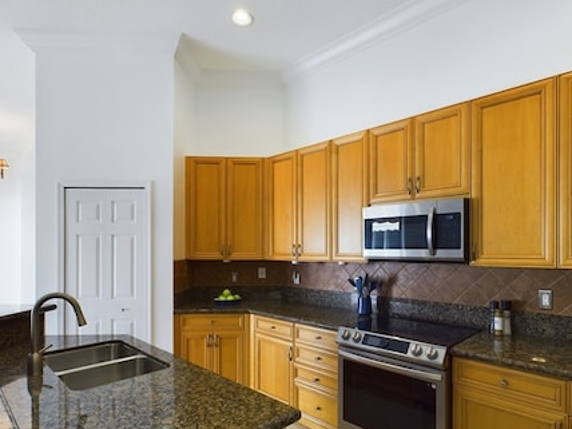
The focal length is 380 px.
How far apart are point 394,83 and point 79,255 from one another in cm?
309

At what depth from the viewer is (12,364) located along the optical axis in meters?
1.79

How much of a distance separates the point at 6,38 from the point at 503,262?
14.5 ft

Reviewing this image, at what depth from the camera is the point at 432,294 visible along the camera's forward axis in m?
2.78

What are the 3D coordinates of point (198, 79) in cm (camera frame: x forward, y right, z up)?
(420, -92, 143)

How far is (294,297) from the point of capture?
12.8ft

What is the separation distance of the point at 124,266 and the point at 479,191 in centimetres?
292

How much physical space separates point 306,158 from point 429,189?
124 centimetres

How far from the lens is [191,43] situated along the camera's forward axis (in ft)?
12.0

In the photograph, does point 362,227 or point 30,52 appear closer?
point 362,227

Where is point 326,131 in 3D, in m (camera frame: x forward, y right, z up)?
(3.72, 0.41, 0.80)

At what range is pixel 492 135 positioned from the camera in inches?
87.7

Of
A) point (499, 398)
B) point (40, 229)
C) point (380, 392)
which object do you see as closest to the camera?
point (499, 398)

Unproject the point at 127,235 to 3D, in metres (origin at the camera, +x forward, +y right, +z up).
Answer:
(3.45, -1.40, -0.20)

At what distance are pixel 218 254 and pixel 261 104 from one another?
1.70 metres

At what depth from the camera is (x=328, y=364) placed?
9.00 feet

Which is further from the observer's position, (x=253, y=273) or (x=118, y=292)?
(x=253, y=273)

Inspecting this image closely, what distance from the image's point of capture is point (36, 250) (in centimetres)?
335

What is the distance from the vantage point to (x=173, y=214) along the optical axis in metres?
3.54

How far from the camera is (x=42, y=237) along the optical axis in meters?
3.39

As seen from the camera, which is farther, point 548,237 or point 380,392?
point 380,392

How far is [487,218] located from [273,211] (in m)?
2.01

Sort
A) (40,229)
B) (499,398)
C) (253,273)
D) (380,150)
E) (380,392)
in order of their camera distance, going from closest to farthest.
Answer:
(499,398), (380,392), (380,150), (40,229), (253,273)
